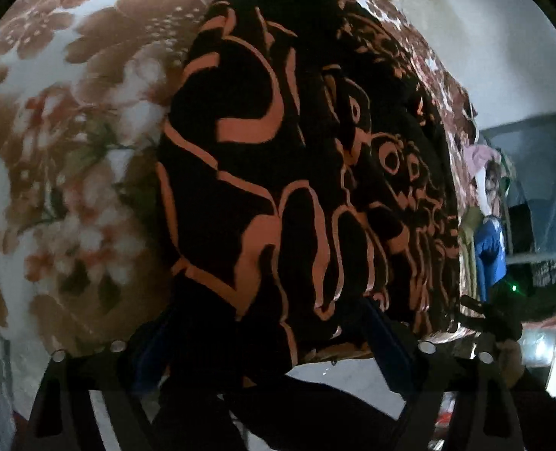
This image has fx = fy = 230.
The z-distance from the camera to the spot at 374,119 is 23 cm.
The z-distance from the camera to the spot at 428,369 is 5 cm.
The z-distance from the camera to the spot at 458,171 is 75 cm.
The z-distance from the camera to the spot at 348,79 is 21 cm.
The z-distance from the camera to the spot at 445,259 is 29 cm.
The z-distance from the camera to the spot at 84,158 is 9 cm.
